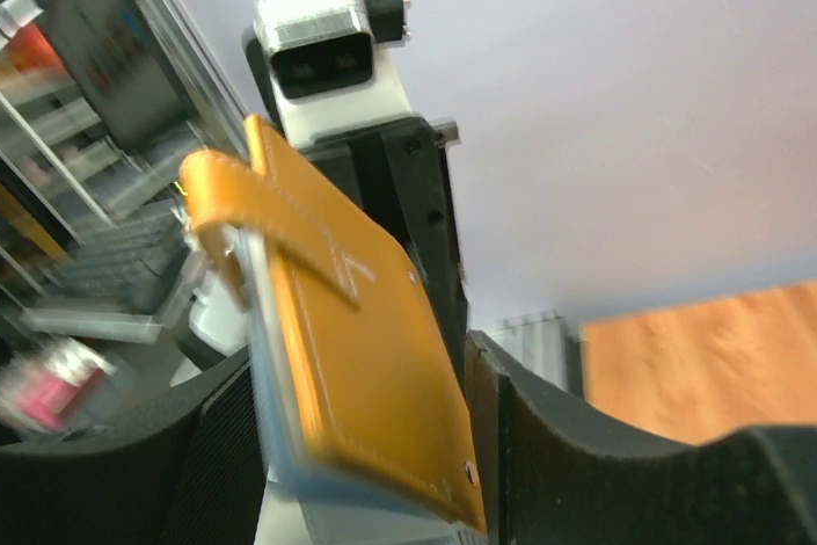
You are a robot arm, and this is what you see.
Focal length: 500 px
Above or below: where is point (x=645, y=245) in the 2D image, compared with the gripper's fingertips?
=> above
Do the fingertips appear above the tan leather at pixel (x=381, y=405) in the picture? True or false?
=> true
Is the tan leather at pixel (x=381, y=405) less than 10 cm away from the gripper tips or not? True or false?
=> true
